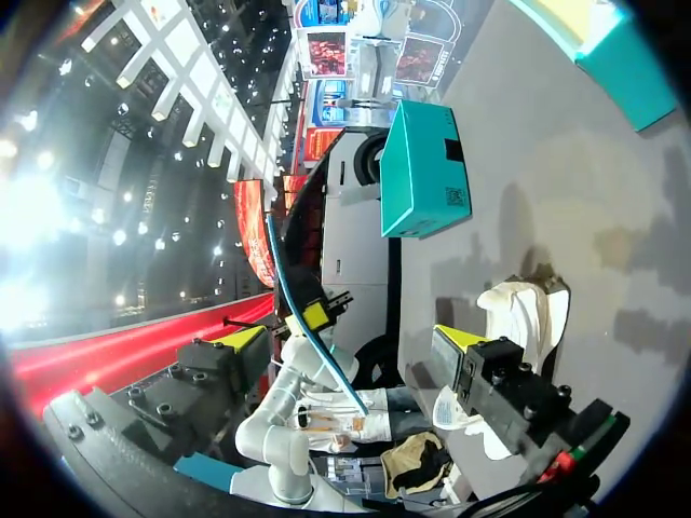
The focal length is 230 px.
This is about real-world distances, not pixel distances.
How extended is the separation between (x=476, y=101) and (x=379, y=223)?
2423mm

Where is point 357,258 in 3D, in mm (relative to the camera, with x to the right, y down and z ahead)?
(118, 107, 2718)

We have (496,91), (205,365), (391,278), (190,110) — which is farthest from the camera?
(190,110)

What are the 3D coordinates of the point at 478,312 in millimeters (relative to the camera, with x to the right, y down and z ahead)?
(270, 130, 406)

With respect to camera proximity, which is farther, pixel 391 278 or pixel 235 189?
pixel 235 189

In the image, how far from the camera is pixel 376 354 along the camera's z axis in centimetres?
256.4

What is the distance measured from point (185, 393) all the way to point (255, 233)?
6966 millimetres

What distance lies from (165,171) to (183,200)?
36.78 inches

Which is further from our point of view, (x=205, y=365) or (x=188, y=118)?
(x=188, y=118)

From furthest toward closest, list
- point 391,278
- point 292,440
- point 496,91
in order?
1. point 391,278
2. point 292,440
3. point 496,91

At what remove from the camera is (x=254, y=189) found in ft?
21.09

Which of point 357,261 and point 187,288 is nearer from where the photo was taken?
point 357,261

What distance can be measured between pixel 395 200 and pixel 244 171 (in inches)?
289.60

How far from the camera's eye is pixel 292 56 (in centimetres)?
613.0

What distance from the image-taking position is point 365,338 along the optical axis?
2606 mm

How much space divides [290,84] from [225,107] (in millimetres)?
2757

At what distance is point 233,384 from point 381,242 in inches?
107.29

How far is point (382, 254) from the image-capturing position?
8.986 ft

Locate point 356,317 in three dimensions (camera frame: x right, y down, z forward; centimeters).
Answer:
(10.5, 81.2, 263.6)

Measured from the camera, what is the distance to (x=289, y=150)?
6.93 meters

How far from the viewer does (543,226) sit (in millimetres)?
234

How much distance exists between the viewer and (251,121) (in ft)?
20.98

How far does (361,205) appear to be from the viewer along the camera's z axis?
279.2 cm
